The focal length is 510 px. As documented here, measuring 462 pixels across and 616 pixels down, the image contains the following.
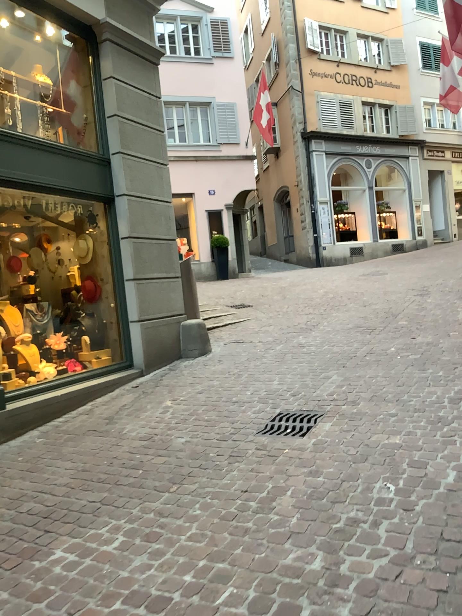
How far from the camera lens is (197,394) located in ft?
15.5

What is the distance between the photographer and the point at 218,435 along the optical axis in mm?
3631

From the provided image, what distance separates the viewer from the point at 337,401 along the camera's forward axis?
3.97m

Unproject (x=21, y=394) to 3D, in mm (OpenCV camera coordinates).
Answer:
(-1935, 868, 4781)

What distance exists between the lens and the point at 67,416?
180 inches

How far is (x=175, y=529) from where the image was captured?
8.05 feet

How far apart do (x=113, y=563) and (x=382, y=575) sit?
3.77ft

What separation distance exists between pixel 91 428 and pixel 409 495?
103 inches

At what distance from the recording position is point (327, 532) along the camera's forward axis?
2223 mm

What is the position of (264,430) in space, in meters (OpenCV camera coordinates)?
(0.24, 0.90, 3.59)

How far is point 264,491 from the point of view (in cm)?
269

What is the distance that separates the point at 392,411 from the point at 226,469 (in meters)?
1.28

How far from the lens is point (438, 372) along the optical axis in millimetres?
4258

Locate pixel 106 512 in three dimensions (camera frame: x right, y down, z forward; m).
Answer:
(-0.66, 1.12, 2.72)

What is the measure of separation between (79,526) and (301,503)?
3.69 feet

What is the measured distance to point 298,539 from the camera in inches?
86.7
